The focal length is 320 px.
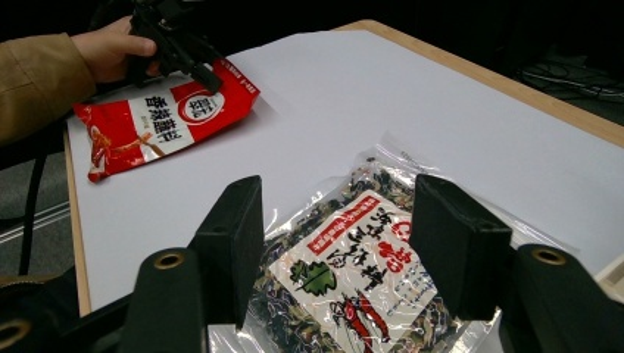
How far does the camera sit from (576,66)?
67.91 inches

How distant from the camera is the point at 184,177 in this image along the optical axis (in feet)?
1.136

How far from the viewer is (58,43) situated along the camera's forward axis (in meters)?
0.400

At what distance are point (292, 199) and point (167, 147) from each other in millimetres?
168

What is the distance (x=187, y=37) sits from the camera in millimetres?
443

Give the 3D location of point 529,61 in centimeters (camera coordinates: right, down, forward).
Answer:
(116.5, -62.0, 169.9)

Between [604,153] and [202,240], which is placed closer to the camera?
[202,240]

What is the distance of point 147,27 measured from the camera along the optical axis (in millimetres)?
407

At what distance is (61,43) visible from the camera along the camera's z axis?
401mm

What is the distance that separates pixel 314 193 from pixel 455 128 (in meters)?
0.193

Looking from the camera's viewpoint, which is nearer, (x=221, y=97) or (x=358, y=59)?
(x=221, y=97)

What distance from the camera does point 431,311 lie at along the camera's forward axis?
0.710ft

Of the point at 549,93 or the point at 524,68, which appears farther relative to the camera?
the point at 524,68

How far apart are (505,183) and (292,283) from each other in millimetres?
230

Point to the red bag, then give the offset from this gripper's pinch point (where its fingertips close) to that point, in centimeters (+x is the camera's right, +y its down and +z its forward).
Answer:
(162, 121), offset (-20.1, -7.8, 30.0)

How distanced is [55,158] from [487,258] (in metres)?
1.829

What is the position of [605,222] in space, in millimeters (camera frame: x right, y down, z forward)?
(253, 40, 274)

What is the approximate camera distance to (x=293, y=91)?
456mm
